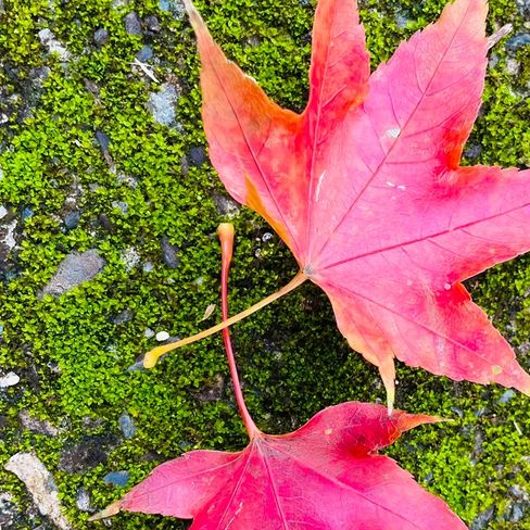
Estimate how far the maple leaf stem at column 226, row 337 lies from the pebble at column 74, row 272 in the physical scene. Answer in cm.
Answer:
2.8 centimeters
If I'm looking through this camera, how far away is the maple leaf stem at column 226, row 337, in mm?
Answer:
120 millimeters
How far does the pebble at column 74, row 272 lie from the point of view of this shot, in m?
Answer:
0.130 meters
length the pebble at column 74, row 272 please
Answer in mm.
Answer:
11 millimeters
